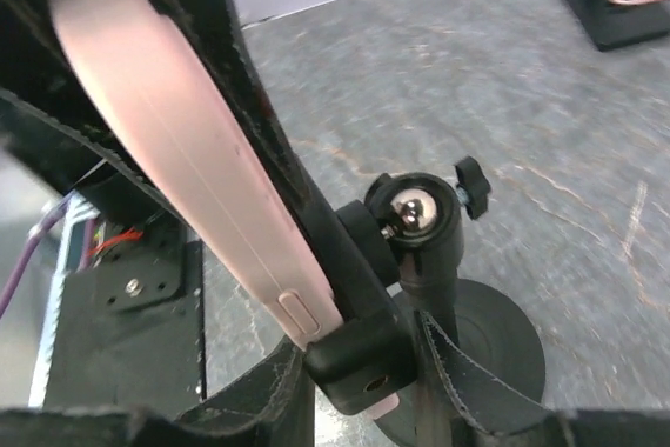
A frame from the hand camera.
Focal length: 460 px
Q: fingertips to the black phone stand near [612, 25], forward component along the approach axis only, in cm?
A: To be level with the black phone stand near [612, 25], the gripper must still advance 33.7 cm.
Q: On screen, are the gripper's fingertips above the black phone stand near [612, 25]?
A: No.
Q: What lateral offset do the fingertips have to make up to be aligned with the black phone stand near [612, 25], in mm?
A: In the left-right direction, the black phone stand near [612, 25] is displaced from the claw by 216 mm right.
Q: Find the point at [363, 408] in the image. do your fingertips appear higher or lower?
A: The fingertips are higher in the image.
